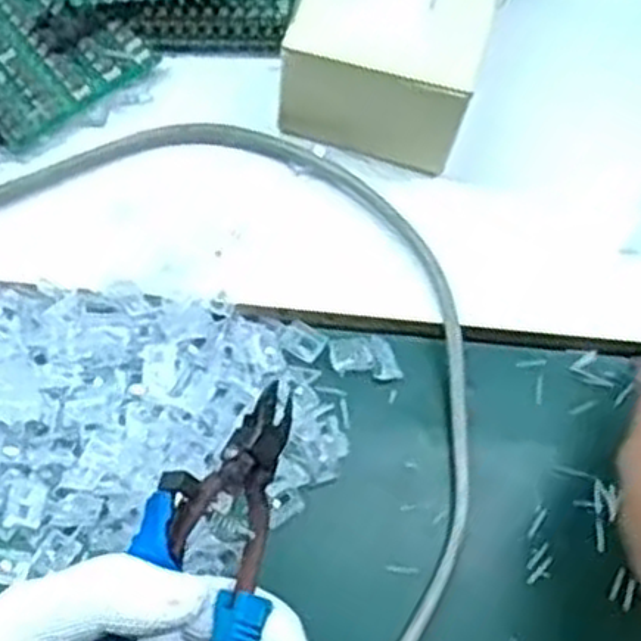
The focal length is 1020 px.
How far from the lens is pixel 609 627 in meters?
0.450

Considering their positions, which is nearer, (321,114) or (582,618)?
(582,618)

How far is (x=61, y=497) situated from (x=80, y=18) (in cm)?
23.9

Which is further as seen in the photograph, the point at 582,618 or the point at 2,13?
the point at 2,13

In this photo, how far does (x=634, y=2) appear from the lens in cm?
58.0

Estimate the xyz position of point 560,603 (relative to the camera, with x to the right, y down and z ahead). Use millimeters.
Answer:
(107, 126, 451)

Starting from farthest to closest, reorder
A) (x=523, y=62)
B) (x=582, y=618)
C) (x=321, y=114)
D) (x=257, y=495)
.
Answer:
(x=523, y=62)
(x=321, y=114)
(x=582, y=618)
(x=257, y=495)

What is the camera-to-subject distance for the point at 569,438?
48.2cm

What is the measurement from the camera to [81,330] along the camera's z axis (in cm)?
46.8

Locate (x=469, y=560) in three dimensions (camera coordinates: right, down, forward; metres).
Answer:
(0.066, 0.107, 0.451)

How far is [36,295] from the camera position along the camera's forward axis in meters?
0.472

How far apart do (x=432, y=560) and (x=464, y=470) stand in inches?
1.75

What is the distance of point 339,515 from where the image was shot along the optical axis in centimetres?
45.6

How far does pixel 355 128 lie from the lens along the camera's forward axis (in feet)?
1.647

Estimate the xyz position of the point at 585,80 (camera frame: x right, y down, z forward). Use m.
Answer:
(0.134, -0.120, 0.553)

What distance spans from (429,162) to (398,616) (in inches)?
8.52

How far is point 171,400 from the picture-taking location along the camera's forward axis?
1.496 feet

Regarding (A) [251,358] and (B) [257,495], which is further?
(A) [251,358]

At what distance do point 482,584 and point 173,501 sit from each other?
0.514 feet

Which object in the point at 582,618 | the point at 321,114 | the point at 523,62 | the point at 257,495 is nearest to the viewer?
the point at 257,495

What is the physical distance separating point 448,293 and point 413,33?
11.6 cm

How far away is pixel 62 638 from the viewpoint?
326 millimetres
